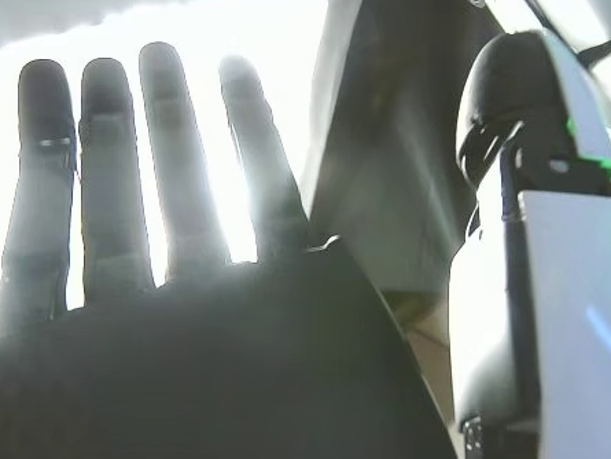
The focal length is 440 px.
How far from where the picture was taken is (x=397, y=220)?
3.325 feet

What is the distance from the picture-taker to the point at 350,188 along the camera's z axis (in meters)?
0.962

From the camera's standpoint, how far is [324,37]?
2.032 feet

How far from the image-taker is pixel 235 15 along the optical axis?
49.8 cm

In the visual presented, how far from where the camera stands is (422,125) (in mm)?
835

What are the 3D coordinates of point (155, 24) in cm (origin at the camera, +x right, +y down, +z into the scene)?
(-15.7, -21.6, 44.3)

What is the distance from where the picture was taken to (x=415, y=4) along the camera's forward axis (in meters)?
0.687

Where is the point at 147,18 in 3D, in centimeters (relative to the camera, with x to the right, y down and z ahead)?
(-16.3, -21.8, 43.5)

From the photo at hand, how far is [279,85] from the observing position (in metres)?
0.613

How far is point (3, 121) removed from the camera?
1.334ft

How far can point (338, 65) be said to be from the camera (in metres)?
0.674

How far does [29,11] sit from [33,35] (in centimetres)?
2.1

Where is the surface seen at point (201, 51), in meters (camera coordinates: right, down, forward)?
(-0.121, -0.206, 0.494)
